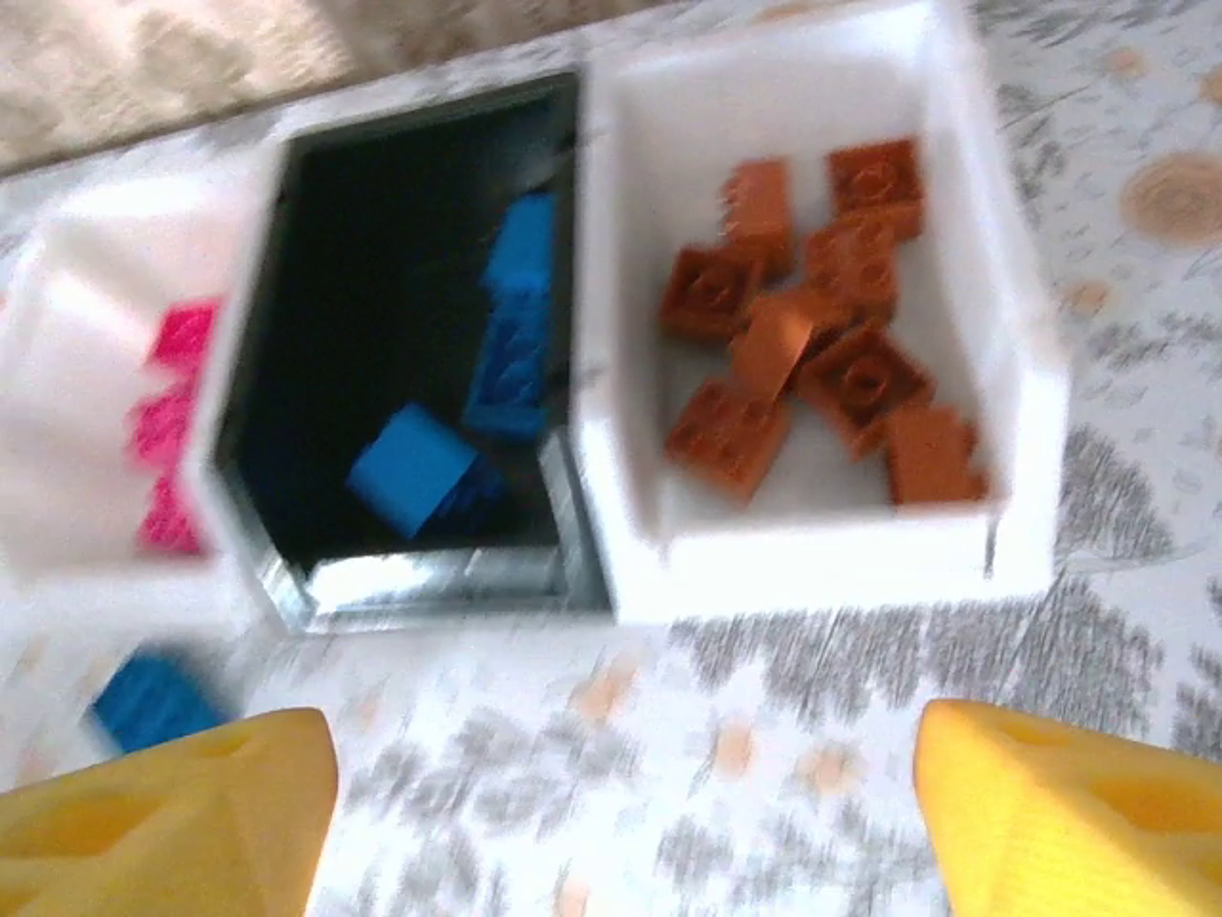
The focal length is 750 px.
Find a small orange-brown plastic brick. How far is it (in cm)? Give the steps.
Pixel: (728, 438)
Edge pixels: (686, 409), (773, 460)
Size in pixels = √((773 − 686)² + (460 − 409)²) = 101 px
Actual size ≈ 3.4 cm
Depth = focal length × actual size ÷ size in pixels = 750 × 3.4 ÷ 101 = 25.2 cm
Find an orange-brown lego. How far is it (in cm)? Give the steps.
Pixel: (715, 281)
Edge pixels: (695, 338), (725, 249)
Size in pixels = √((725 − 695)² + (338 − 249)²) = 94 px
Actual size ≈ 3.4 cm
Depth = focal length × actual size ÷ size in pixels = 750 × 3.4 ÷ 94 = 27.1 cm
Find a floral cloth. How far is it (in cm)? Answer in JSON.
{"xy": [690, 768], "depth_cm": 23.5}
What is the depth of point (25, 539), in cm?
28.3
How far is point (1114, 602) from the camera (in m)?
0.221
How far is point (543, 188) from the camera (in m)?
0.294
